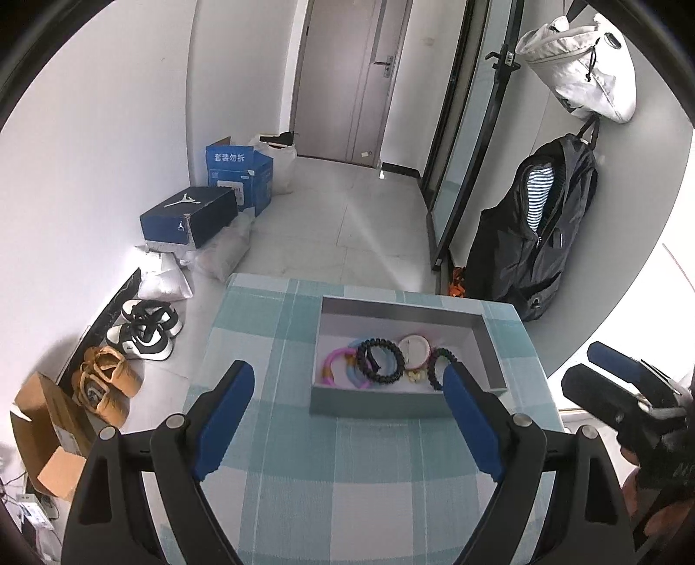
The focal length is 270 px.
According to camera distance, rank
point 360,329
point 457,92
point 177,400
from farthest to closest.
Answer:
point 457,92 > point 177,400 > point 360,329

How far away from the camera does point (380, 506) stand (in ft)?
0.574

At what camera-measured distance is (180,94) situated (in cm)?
68.1

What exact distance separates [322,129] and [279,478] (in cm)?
245.6

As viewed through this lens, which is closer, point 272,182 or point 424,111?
point 272,182

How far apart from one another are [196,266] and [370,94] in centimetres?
196.4

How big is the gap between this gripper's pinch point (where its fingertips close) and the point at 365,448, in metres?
0.133

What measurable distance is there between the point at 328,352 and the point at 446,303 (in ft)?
0.627

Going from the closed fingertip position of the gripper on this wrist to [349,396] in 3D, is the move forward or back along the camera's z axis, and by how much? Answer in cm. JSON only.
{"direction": "forward", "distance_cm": 6.7}

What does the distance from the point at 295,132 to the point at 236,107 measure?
0.985m

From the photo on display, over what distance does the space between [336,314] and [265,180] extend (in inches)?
48.00

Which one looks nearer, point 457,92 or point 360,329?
point 360,329

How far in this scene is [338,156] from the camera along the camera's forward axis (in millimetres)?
2190

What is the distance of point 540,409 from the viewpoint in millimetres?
254

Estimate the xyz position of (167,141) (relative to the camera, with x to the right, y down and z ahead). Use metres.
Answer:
(-0.708, -0.611, 0.740)

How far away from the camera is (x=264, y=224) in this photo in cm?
123.3

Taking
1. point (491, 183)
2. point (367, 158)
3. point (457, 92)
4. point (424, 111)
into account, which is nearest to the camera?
point (491, 183)

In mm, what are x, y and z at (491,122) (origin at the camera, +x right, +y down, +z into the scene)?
(494, -596, 676)

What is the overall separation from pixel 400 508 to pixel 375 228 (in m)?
1.320

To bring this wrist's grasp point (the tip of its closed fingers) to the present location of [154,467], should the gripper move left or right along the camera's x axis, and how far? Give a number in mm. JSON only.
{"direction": "left", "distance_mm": 50}

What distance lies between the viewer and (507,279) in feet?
1.580

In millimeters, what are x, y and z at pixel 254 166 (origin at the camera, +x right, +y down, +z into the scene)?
(-435, -610, 1095)

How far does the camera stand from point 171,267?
801mm

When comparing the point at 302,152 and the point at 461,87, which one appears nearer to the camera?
the point at 461,87

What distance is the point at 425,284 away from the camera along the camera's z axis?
1.092 metres

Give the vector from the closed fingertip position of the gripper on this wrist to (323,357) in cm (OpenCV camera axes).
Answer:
(-2.4, 2.7, 14.1)

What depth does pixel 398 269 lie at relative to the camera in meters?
1.147
